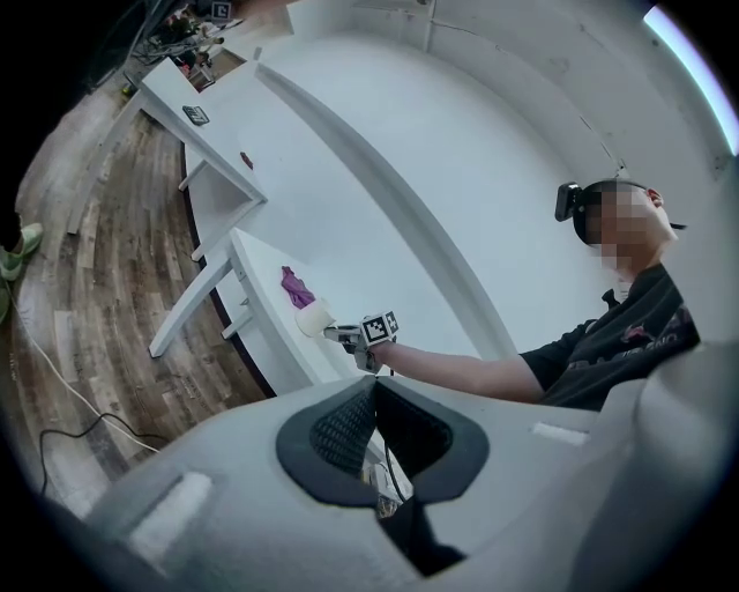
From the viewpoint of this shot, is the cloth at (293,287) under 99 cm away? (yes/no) Yes
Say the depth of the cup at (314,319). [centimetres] 45.1
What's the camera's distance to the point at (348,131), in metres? 0.936
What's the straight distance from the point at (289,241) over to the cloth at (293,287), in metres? 0.611
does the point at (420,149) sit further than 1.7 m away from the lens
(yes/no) No
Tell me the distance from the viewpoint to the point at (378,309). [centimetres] 96.6
